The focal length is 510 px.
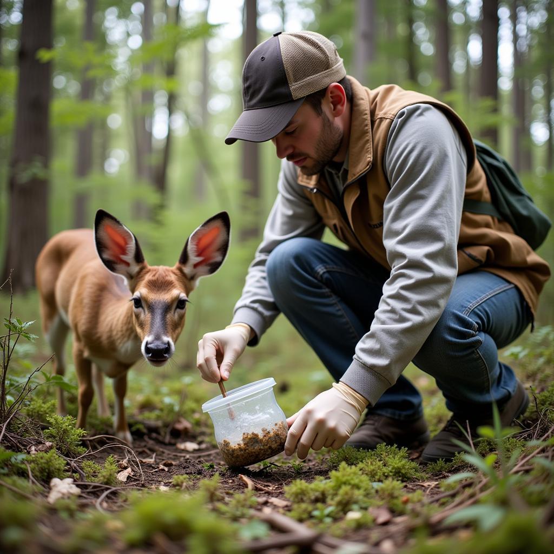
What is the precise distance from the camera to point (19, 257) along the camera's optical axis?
7473mm

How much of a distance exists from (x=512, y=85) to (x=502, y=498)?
64.9 feet

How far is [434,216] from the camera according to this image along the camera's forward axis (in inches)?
96.6

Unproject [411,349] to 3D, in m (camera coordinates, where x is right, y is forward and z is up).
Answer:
(0.64, 2.43, -0.34)

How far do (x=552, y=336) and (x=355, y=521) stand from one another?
2758mm

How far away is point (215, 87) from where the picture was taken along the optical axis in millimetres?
26062

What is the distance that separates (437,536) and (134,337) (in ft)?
7.78

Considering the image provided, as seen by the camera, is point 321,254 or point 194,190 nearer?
point 321,254

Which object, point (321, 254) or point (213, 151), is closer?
point (321, 254)

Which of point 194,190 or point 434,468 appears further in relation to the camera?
point 194,190

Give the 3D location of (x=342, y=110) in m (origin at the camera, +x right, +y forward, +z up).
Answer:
(0.36, 2.85, 0.92)

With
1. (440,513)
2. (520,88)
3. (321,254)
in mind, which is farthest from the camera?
(520,88)

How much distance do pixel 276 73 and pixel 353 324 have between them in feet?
5.06

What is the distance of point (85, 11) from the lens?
13.8 m

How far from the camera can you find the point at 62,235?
4.72 meters

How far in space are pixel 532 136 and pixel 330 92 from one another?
17.1 m

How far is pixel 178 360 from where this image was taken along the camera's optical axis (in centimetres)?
681

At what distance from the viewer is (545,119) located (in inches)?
739

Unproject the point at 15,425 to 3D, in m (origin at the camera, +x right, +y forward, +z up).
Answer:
(-1.33, 2.61, -0.75)

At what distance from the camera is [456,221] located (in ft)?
8.29

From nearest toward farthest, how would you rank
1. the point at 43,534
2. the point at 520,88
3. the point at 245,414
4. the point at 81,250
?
the point at 43,534
the point at 245,414
the point at 81,250
the point at 520,88

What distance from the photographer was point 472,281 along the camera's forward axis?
2.87 metres

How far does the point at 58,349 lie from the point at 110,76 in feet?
17.6
